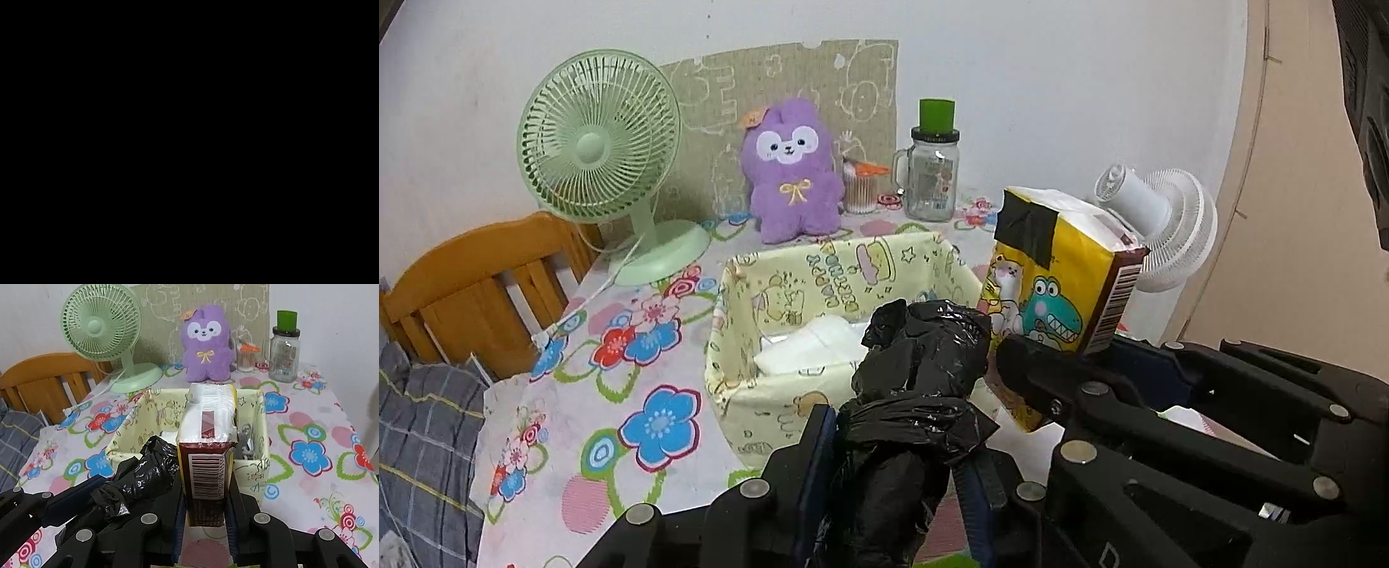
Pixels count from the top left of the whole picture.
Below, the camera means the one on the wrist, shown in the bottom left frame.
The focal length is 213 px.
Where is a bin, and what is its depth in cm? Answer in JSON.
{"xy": [257, 464], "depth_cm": 20.9}
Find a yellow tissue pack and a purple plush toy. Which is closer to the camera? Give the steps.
Yellow tissue pack: at (208, 443), depth: about 7.4 cm
Purple plush toy: at (207, 343), depth: about 52.0 cm
Compare the depths: 7.4 < 52.0
Closer: yellow tissue pack
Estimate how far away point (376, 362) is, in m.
0.546
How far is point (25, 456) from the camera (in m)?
0.683
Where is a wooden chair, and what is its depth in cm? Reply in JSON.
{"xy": [40, 381], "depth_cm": 76.2}
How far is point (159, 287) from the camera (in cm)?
53.1
